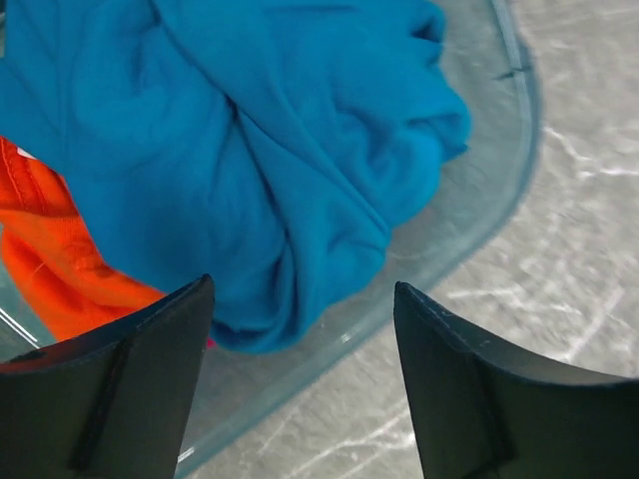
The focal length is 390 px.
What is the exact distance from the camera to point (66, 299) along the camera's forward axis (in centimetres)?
20.6

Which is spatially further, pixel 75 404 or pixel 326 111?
pixel 326 111

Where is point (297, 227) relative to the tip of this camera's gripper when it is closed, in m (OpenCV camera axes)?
(-0.003, -0.024, 0.010)

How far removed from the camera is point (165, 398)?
0.104m

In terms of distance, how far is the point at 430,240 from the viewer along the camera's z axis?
0.320 meters

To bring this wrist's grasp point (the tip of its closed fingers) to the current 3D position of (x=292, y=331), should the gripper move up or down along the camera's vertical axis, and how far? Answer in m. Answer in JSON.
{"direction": "down", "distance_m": 0.024}

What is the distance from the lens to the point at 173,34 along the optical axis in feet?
0.473

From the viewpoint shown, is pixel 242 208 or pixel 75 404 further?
pixel 242 208

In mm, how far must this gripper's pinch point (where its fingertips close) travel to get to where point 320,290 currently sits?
33

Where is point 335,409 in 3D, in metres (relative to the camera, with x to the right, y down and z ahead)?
(0.014, 0.134, 0.310)

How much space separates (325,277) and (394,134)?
7.0 centimetres

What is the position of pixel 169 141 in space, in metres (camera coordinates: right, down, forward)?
(-0.057, -0.038, 0.148)

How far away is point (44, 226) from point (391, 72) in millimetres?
165

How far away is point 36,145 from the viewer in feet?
0.575

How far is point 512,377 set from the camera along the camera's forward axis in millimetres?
61

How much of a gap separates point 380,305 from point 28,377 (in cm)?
27.4

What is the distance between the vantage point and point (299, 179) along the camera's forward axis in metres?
0.155

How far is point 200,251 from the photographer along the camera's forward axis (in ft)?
0.530

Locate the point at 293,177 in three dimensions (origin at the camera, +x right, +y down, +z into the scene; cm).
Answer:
(-1.0, -2.6, 15.5)

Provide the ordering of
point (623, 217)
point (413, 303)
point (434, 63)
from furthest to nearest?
point (623, 217) → point (434, 63) → point (413, 303)

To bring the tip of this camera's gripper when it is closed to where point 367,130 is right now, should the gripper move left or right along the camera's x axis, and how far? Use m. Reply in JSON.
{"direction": "right", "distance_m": 0.027}

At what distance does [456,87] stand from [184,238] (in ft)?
0.831

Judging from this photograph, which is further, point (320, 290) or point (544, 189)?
point (544, 189)

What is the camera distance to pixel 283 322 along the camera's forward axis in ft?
0.585

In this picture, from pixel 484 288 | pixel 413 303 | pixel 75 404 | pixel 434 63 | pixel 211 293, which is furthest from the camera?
pixel 484 288

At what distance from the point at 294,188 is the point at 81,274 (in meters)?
0.101

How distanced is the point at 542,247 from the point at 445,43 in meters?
0.205
